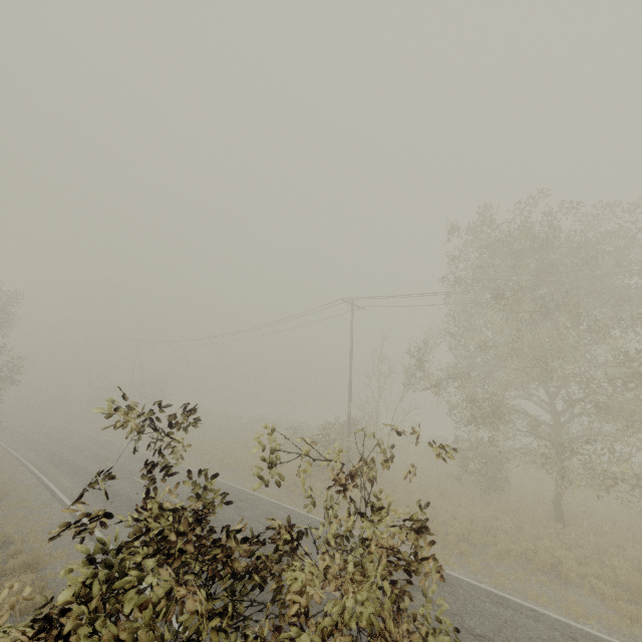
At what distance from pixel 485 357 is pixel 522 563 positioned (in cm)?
849

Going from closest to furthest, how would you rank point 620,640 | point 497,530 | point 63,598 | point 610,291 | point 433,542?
point 63,598, point 433,542, point 620,640, point 610,291, point 497,530

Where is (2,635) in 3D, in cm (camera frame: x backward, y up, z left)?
(-251, -246, 249)

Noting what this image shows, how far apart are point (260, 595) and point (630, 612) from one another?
10364mm

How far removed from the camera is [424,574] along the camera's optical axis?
4152 mm

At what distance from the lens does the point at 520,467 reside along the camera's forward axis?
22.6m

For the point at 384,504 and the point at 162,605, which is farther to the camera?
the point at 384,504

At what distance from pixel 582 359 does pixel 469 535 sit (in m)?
8.54

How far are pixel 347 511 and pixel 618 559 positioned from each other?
1339cm

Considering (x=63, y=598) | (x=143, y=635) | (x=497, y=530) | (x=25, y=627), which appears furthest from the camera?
(x=497, y=530)

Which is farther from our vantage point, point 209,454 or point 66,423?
point 66,423

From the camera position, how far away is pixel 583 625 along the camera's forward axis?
8633mm

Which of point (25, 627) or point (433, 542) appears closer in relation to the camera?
point (25, 627)

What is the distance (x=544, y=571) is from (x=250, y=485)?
48.9 feet

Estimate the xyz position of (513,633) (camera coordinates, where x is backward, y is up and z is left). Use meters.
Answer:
(-8.07, -7.86, -4.83)

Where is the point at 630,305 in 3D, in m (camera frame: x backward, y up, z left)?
(-14.05, 0.68, -13.55)

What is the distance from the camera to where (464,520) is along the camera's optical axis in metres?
14.7

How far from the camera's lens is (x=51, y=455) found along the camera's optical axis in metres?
25.4

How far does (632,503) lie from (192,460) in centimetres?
2616

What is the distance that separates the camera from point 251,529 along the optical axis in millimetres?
4027

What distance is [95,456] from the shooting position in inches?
985

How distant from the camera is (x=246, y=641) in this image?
11.8 ft

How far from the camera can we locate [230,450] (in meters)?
27.9
